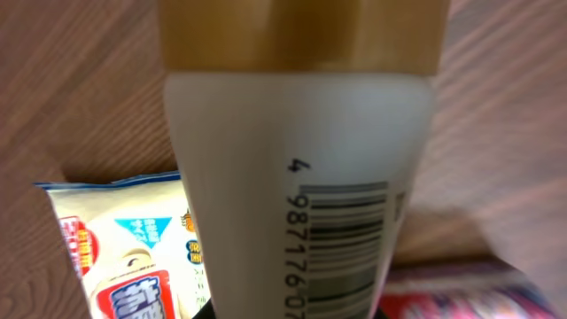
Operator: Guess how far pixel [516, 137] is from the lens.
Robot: Roughly 0.154 meters from the viewpoint.
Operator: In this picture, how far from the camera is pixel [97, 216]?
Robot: Roughly 0.174 meters from the viewpoint.
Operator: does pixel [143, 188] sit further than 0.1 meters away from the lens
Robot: yep
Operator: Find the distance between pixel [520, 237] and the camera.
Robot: Roughly 0.171 meters from the viewpoint.
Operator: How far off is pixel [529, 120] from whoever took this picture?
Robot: Estimated at 0.150 meters.
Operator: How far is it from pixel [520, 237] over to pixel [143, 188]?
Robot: Around 0.233 meters.
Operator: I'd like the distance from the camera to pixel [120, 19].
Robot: The camera is 0.170 meters from pixel [120, 19].
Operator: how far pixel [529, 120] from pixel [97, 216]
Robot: Looks like 0.251 meters.
